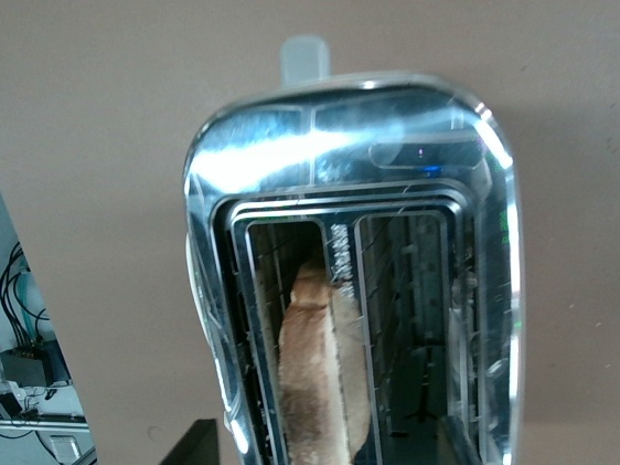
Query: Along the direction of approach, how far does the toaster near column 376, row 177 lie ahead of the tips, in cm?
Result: 1.8 centimeters.
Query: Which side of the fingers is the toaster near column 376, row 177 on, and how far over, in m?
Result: 0.018 meters to the right.
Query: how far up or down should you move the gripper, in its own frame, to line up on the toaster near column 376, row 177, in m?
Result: 0.098 meters up.
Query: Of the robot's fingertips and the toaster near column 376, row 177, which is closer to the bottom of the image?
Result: The robot's fingertips.
